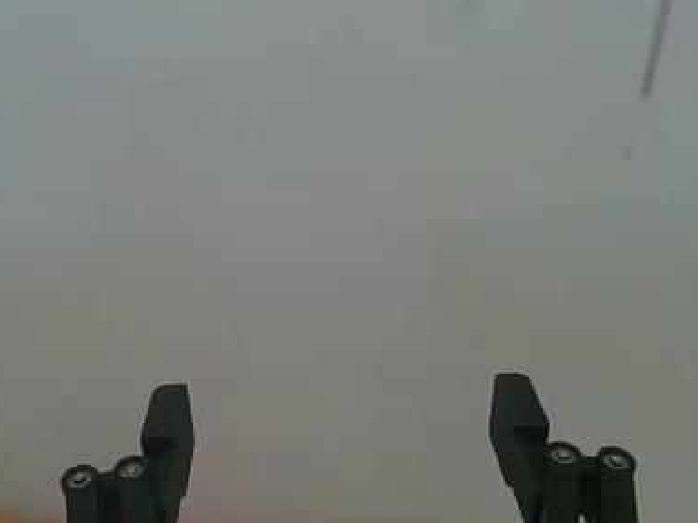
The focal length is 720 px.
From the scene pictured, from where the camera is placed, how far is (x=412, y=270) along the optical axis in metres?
0.35

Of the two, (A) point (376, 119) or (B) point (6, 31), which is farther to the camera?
(B) point (6, 31)

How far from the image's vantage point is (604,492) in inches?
5.72

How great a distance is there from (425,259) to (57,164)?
198mm

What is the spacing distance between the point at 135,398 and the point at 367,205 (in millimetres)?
189

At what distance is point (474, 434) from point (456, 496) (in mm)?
42

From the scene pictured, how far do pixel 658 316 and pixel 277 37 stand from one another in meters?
0.21

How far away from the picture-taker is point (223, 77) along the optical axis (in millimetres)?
327

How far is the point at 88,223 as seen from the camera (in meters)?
0.38

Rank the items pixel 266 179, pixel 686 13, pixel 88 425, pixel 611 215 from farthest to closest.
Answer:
pixel 88 425, pixel 266 179, pixel 611 215, pixel 686 13

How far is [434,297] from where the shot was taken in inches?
13.80

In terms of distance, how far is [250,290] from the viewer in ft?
1.22

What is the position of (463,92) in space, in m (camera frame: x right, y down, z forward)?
(0.048, -0.072, 0.306)

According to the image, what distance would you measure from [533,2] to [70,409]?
34.5 centimetres

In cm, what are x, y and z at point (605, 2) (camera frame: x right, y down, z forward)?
(10.1, -10.2, 28.5)

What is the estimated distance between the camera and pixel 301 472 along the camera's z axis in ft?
1.35

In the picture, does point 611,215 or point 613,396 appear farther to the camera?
point 613,396

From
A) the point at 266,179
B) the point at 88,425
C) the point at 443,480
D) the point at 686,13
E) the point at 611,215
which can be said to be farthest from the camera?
the point at 88,425

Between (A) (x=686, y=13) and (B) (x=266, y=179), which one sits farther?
(B) (x=266, y=179)

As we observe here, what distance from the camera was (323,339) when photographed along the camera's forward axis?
0.38 m

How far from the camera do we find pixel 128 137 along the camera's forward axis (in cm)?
35.3

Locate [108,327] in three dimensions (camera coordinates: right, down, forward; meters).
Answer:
(-0.137, 0.037, 0.403)

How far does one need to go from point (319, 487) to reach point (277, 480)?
0.99 inches
